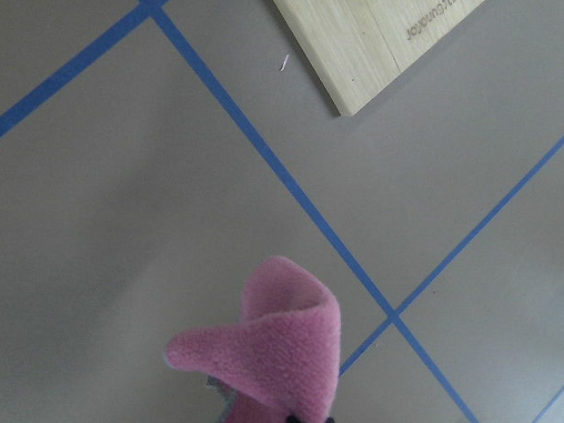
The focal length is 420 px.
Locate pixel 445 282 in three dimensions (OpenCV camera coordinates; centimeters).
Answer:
(19.3, 8.4, 50.1)

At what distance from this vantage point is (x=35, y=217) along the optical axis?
305 millimetres

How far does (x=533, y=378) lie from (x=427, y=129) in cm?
45.8

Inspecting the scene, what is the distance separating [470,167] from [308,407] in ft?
1.31

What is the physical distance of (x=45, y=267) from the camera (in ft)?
1.03

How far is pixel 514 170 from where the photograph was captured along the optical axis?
1.647 feet

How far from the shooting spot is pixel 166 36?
0.31 m

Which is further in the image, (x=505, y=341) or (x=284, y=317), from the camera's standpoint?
(x=505, y=341)

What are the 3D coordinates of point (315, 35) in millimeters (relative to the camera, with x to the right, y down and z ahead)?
(27, -143, 343)

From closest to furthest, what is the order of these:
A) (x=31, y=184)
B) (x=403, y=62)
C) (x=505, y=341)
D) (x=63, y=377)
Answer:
(x=31, y=184) < (x=63, y=377) < (x=403, y=62) < (x=505, y=341)

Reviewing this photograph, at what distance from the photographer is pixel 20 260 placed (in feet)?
1.01

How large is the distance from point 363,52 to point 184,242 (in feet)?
0.73

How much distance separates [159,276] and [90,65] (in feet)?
0.56

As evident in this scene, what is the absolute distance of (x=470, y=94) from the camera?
0.45 m

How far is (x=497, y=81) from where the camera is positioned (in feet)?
1.49

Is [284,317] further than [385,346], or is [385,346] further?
[385,346]

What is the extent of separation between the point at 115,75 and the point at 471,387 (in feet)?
1.89

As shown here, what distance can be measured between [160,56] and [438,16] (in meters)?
0.25

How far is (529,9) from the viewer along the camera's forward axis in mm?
450

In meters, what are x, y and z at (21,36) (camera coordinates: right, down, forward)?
(-0.170, -0.114, 0.275)

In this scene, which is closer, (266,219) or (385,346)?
(266,219)

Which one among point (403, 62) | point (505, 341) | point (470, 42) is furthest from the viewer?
point (505, 341)

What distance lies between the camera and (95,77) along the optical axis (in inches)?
11.74
